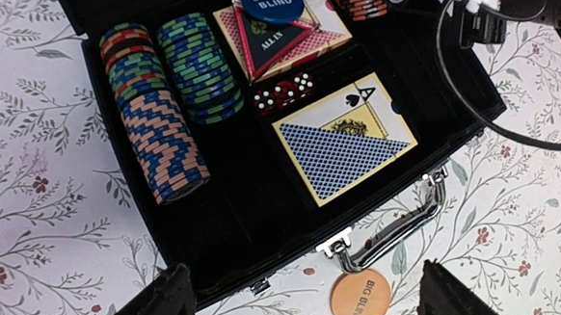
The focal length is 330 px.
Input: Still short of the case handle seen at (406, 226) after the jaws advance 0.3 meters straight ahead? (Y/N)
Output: N
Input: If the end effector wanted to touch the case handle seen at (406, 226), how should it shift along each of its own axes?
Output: 0.08 meters to the right / 0.09 meters down / 0.11 meters forward
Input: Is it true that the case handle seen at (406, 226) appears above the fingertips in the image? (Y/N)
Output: Y
